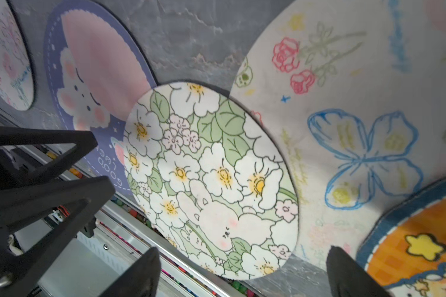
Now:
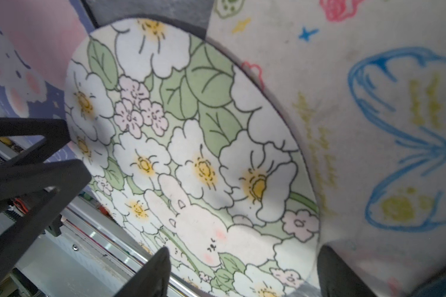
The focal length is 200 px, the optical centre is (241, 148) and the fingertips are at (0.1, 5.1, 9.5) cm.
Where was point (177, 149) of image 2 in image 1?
[206, 161]
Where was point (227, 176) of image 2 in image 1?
[239, 179]
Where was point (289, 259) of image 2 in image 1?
[280, 236]
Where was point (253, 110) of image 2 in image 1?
[256, 137]
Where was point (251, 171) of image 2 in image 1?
[255, 175]
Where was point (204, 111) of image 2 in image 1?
[226, 137]
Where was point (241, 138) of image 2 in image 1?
[248, 154]
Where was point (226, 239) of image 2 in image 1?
[237, 226]
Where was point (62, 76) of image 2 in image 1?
[127, 111]
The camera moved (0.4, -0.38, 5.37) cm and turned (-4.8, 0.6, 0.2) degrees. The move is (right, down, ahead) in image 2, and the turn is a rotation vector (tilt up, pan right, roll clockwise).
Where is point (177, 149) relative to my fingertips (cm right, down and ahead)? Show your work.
In image 1: (206, 161)
Lens distortion: small
With the camera's turn undone = (206, 161) rotated by (4.8, -0.6, -0.2) degrees = (204, 144)
Shift in x = 204 − 177 = 27 px
Pixels from centre = 204 − 241 = -37 px
Depth = (focal length × move right − pixels from centre × move ahead) ÷ shift = (200 × 0.4 − (-37) × 5.37) ÷ 27 = (80 − (-198.69)) ÷ 27 = 278.69 ÷ 27 = 10.3 cm
Right of the camera = (x − centre x) × depth ÷ focal length = (177 − 241) × 10.3 ÷ 200 = -3.3 cm
Down from the camera = (y − centre y) × depth ÷ focal length = (149 − 148) × 10.3 ÷ 200 = 0.1 cm
Offset = (right, down, depth) − fingertips = (-3.3, 0.1, 10.3) − (0.1, 5.1, 9.5) = (-3.4, -5.0, 0.8) cm
Between the fingers? no
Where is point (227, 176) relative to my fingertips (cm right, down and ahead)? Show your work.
In image 1: (239, 179)
Lens distortion: small, but non-square pixels can throw off triangulation
Depth ≈ 9.9 cm
Right of the camera = (x − centre x) × depth ÷ focal length = (227 − 241) × 9.9 ÷ 200 = -0.7 cm
Down from the camera = (y − centre y) × depth ÷ focal length = (176 − 148) × 9.9 ÷ 200 = 1.4 cm
Offset = (right, down, depth) − fingertips = (-0.7, 1.4, 9.9) − (0.1, 5.1, 9.5) = (-0.8, -3.7, 0.4) cm
Between the fingers? no
